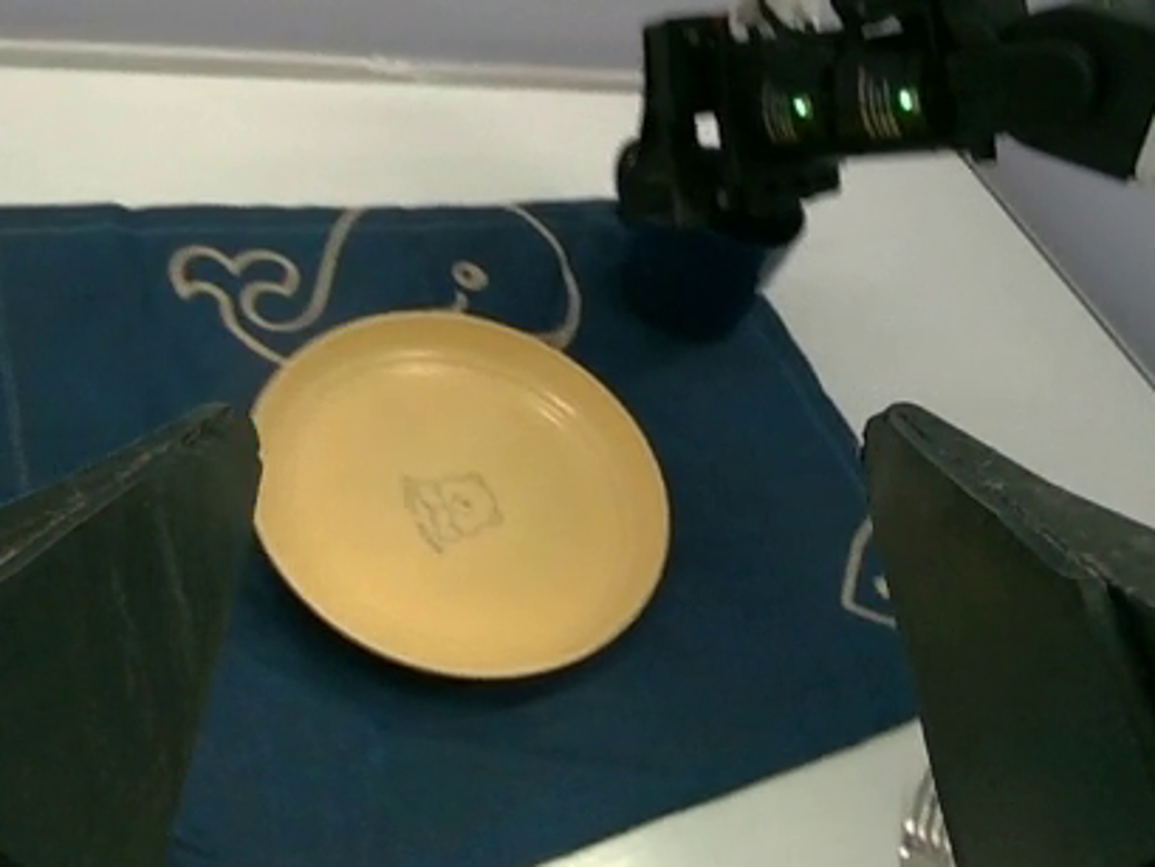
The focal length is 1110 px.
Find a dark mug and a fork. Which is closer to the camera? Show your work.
Dark mug: at (693, 280), depth ≈ 63.2 cm
Fork: at (924, 854), depth ≈ 48.6 cm
Compare the depths: 48.6 < 63.2
Closer: fork
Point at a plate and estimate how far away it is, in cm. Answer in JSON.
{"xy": [461, 501], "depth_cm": 52.2}
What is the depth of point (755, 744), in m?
0.494
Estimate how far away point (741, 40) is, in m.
0.515
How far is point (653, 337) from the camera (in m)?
0.655
